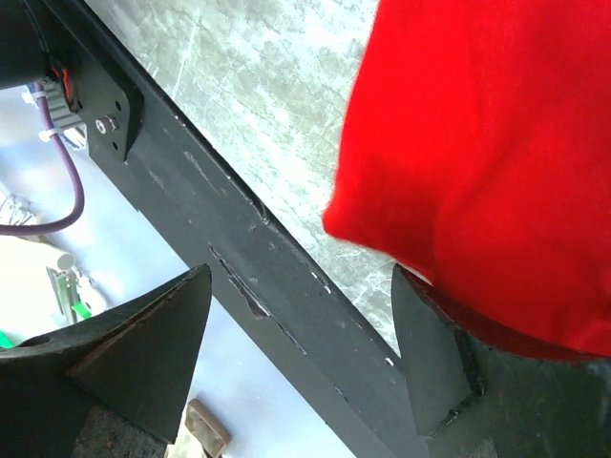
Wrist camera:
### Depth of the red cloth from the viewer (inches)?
Approximately 4.6 in

